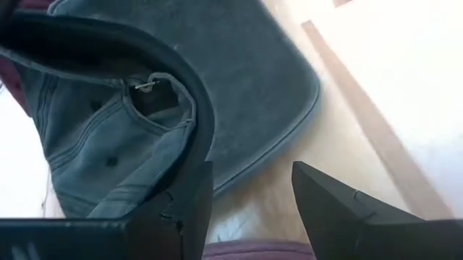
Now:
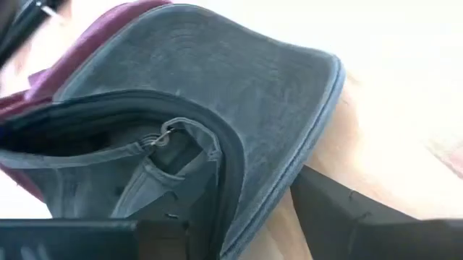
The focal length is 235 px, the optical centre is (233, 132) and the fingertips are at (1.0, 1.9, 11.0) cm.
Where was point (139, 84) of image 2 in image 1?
[140, 24]
